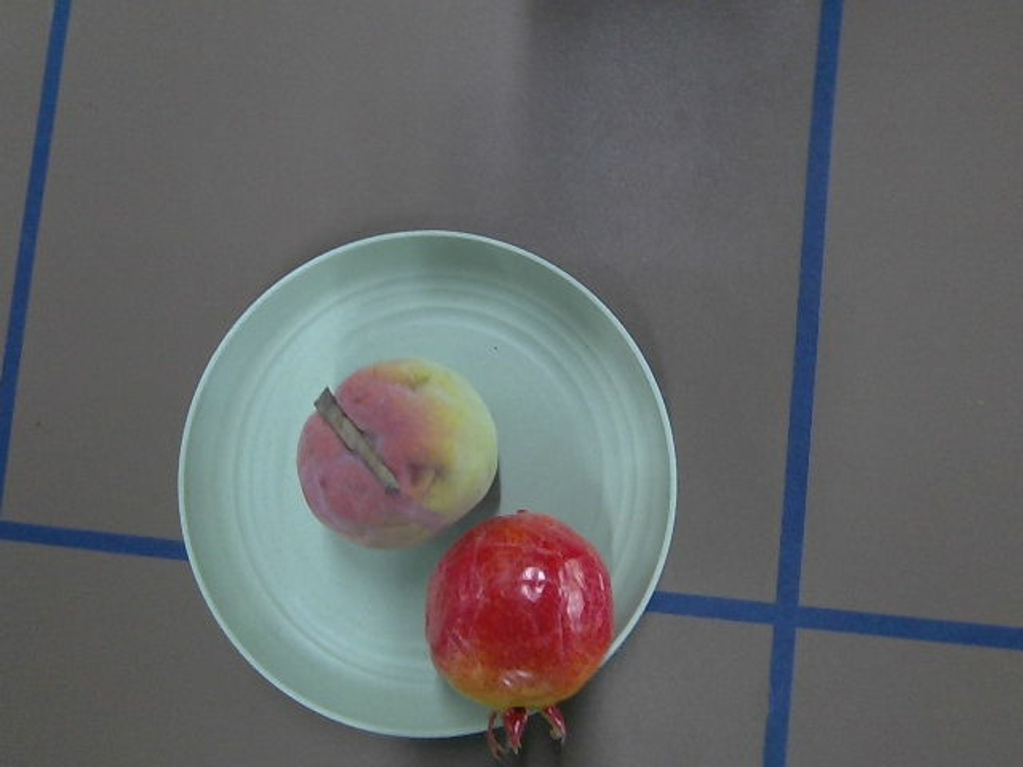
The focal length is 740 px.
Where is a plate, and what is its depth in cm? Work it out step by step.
Location: (322, 611)
Edge pixels: (208, 605), (639, 352)
Apparent size = √((639 − 208)² + (605 − 352)²) = 500 px
True size ≈ 23.0 cm
Depth = focal length × true size ÷ apparent size = 740 × 23.0 ÷ 500 = 34.0 cm
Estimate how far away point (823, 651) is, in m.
0.336
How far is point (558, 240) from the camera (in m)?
0.361
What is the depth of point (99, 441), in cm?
38.3
